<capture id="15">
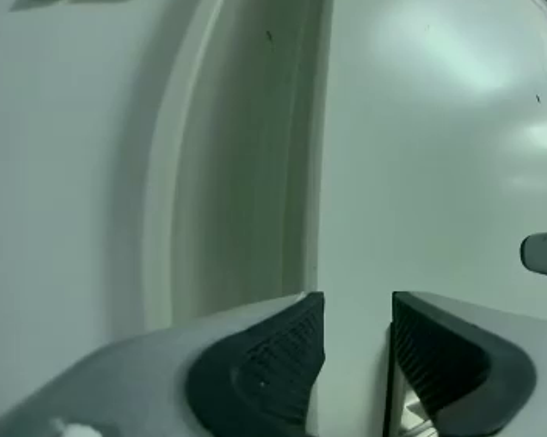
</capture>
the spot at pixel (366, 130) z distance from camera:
0.136 meters
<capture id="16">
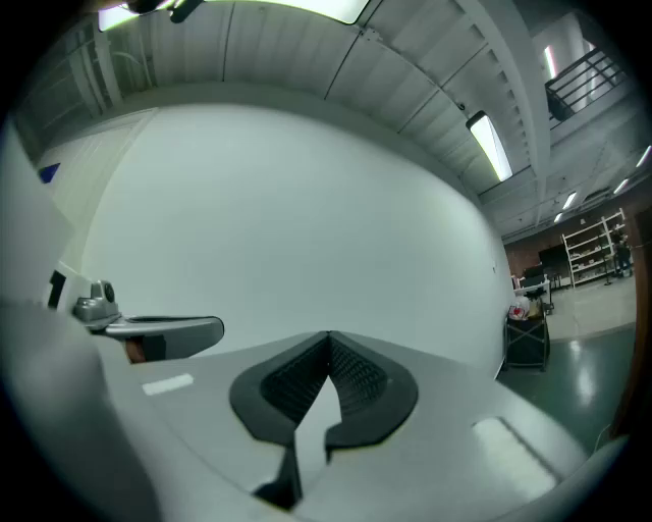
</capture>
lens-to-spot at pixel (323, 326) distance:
0.432 meters
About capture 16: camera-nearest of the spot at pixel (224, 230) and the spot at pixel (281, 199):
the spot at pixel (224, 230)
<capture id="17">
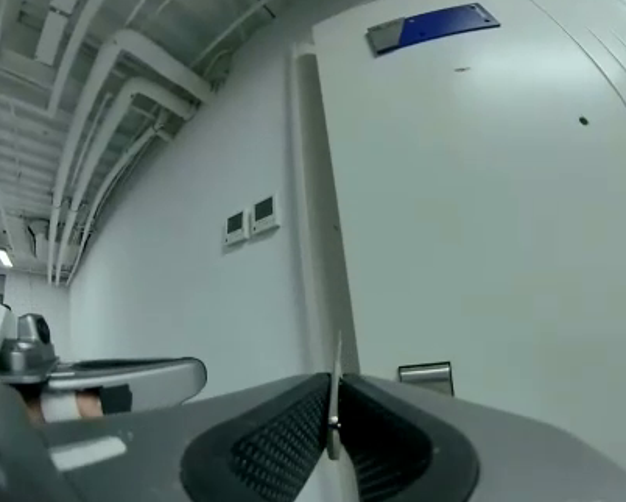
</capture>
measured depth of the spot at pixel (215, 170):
0.755 meters
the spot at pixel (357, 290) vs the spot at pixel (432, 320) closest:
the spot at pixel (432, 320)
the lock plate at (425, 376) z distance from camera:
0.267 meters
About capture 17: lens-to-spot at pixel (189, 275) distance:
0.734 meters
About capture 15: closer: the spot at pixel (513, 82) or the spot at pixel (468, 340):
the spot at pixel (468, 340)
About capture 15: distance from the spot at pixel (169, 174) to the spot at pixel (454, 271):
0.235 meters
